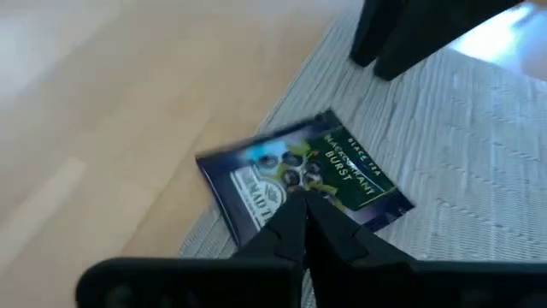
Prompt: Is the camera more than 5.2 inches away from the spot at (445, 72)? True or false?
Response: true

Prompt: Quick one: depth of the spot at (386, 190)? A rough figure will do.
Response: I'd estimate 12 centimetres.

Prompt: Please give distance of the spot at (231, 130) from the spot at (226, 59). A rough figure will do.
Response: My estimate is 6 centimetres.

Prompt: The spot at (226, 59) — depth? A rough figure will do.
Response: The depth is 17 centimetres.

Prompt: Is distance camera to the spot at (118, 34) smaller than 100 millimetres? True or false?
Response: false

